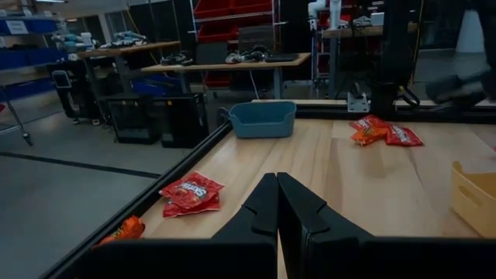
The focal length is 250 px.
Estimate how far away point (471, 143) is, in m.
0.473
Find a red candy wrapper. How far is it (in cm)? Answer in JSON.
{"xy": [401, 136], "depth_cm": 50.2}
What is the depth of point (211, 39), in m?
3.409
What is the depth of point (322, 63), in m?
3.549
